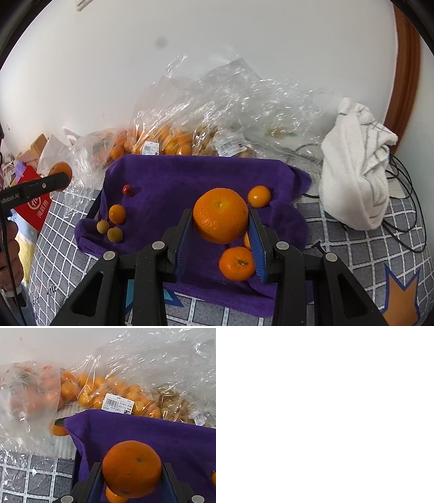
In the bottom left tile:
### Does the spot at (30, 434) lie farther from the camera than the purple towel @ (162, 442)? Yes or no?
No

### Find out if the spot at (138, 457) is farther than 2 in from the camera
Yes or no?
Yes

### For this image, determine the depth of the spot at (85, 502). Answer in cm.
7.5 cm

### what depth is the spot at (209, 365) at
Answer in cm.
33.1 cm

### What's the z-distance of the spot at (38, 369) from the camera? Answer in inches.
12.2 in

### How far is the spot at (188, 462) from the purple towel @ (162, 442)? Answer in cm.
6.3 cm

